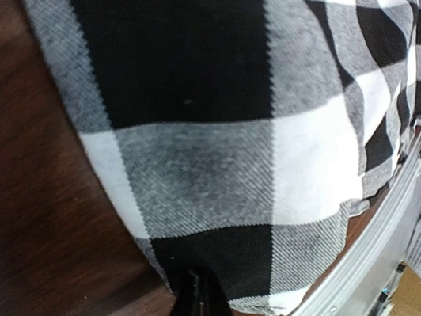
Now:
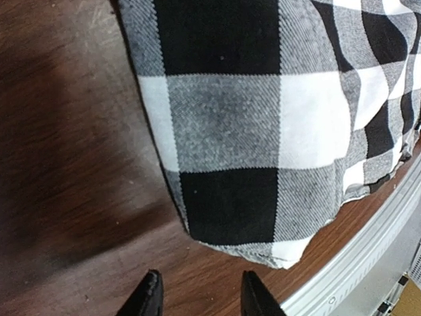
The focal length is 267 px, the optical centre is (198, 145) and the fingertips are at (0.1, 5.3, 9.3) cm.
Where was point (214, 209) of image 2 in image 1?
[197, 271]
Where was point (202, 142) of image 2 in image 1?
[173, 204]
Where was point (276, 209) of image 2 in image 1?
[271, 265]
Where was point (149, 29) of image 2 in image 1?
[81, 70]
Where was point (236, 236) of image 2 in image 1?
[226, 292]
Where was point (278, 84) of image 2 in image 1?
[269, 131]
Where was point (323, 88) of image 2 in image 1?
[329, 124]
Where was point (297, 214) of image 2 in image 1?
[297, 266]
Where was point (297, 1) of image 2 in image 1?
[293, 8]
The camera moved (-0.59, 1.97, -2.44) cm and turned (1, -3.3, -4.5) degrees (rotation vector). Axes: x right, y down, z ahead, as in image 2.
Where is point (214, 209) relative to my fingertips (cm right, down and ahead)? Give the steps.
In image 1: (197, 271)
Lens distortion: too large to triangulate
Depth ~ 11.1 cm
Right of the camera = (x - centre x) * depth / focal length = (214 - 198) * 11.1 / 267 = 0.7 cm
Down from the camera = (y - centre y) * depth / focal length = (209 - 145) * 11.1 / 267 = 2.7 cm
From the fingertips = (right, down, depth) - fingertips = (0.7, 2.7, 11.1) - (0.1, 5.3, 9.3) = (0.6, -2.6, 1.8) cm
Between the fingers? no
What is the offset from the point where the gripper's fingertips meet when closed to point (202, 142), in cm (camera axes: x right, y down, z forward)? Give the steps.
In image 1: (173, 204)
Lens distortion: small
With the camera's turn undone = (173, 204) rotated by (-1, 3.3, 4.5) degrees = (184, 207)
Parallax in y = 207 - 142 = 65 px
Pixels from centre = 207 - 145 = 62 px
Depth = (focal length * move down - pixels from centre * move ahead) / parallax = (267 * 1.97 - 62 * (-2.44)) / 65 = (525.99 - (-151.28)) / 65 = 677.27 / 65 = 10.4 cm
Right of the camera = (x - centre x) * depth / focal length = (202 - 198) * 10.4 / 267 = 0.2 cm
Down from the camera = (y - centre y) * depth / focal length = (142 - 145) * 10.4 / 267 = -0.1 cm
From the fingertips = (right, down, depth) - fingertips = (0.2, -0.1, 10.4) - (0.1, 5.3, 9.3) = (0.1, -5.4, 1.1) cm
Between the fingers? no
